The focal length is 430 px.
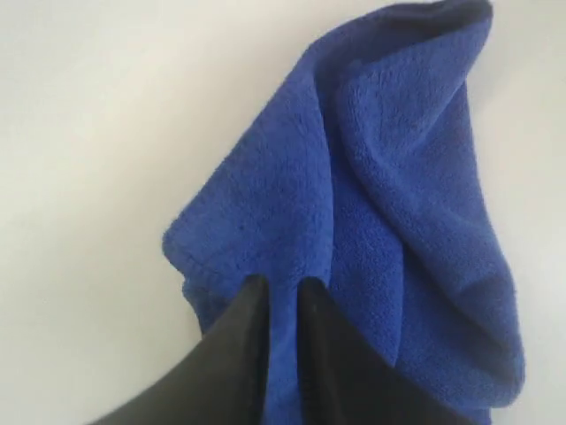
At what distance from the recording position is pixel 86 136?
0.233 meters

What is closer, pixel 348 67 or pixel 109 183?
pixel 348 67

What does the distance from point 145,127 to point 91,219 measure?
0.055 m

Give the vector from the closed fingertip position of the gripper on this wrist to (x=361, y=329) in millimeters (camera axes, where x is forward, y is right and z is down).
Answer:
(56, 32, 23)

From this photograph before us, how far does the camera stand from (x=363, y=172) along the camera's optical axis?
18.9cm

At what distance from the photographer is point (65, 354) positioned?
8.69 inches

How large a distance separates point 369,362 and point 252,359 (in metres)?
0.021

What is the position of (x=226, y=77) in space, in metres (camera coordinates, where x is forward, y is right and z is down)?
(0.238, -0.030, -0.064)

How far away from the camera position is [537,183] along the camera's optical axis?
0.237 metres

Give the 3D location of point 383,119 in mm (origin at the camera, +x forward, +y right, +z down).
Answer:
(192, 44, -33)

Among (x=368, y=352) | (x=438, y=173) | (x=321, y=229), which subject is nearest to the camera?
(x=368, y=352)

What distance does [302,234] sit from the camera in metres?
0.170

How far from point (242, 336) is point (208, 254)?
0.292ft

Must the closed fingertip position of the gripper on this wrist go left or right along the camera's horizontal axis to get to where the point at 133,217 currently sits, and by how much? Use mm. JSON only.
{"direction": "left", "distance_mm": 77}

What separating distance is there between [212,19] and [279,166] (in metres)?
0.115

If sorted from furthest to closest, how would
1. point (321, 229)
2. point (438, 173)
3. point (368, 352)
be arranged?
1. point (438, 173)
2. point (321, 229)
3. point (368, 352)

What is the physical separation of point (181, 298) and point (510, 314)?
0.153 m

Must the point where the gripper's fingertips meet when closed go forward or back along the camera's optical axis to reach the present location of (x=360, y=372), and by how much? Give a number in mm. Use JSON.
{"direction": "back", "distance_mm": 47}

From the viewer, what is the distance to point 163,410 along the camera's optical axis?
0.060 m

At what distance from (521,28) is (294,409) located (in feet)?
0.760

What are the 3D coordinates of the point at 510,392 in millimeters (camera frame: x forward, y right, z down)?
(179, 93, 81)

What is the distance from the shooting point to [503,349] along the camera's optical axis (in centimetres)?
18.4

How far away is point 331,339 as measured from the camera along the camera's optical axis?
84mm

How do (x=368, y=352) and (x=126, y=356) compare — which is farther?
(x=126, y=356)

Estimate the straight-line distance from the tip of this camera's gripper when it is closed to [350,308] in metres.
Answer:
0.068

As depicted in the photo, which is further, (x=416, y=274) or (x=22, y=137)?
(x=22, y=137)

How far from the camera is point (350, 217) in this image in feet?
0.628
